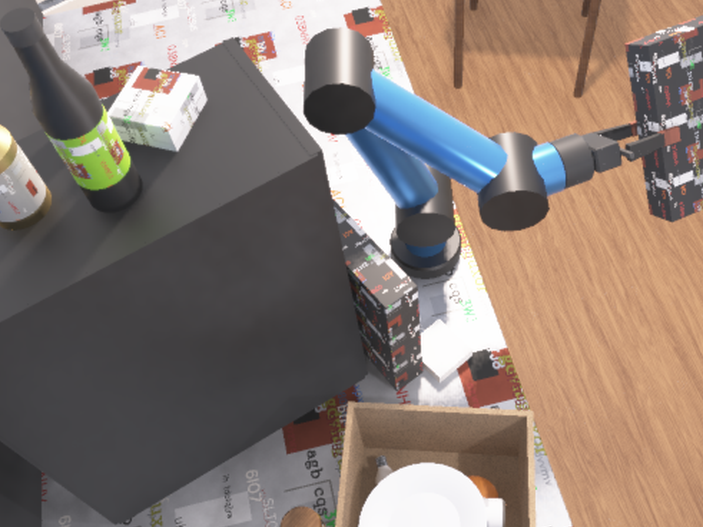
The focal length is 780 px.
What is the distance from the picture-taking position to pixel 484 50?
2654mm

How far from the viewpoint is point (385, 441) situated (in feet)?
4.026

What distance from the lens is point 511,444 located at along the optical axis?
3.889 ft

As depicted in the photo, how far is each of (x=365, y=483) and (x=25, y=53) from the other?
82.2 centimetres

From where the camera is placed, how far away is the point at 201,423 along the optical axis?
44.80 inches

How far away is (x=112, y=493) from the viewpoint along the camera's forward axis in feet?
3.766

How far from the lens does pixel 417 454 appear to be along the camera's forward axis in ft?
4.082

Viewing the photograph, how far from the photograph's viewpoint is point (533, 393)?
197.6 centimetres

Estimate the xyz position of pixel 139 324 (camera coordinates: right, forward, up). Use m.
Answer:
(-0.242, 0.895, -0.070)

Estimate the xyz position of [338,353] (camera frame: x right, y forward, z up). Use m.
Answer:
(-0.020, 1.209, -0.139)

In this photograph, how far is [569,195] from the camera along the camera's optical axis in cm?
229.5

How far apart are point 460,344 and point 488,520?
1.098 ft

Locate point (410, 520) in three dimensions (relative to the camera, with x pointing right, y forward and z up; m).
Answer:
(0.080, 1.066, -0.351)

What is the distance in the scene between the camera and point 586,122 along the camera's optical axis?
243.8 cm
